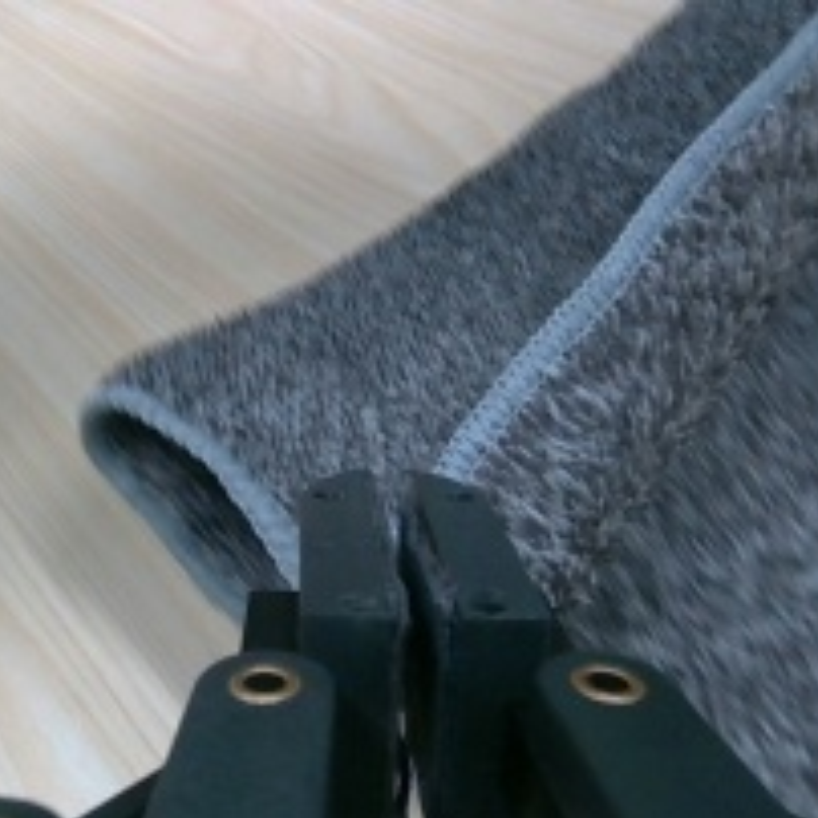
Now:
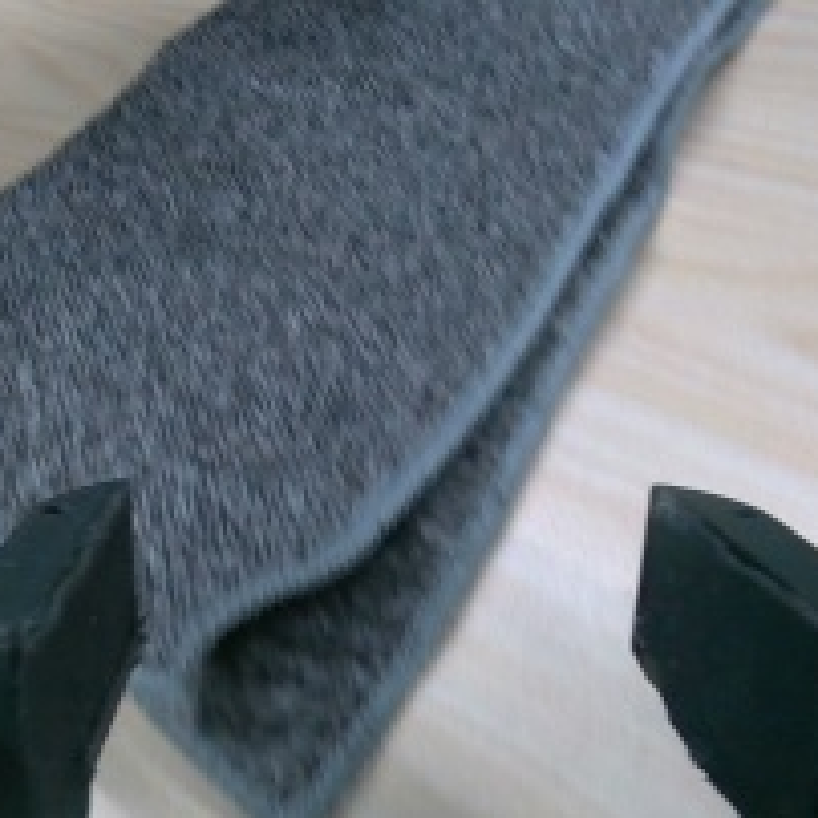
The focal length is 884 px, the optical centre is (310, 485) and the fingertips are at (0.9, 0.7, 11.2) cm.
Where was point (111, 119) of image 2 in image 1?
[464, 185]
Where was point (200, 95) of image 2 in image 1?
[554, 165]
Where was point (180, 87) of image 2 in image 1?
[532, 156]
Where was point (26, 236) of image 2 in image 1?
[370, 287]
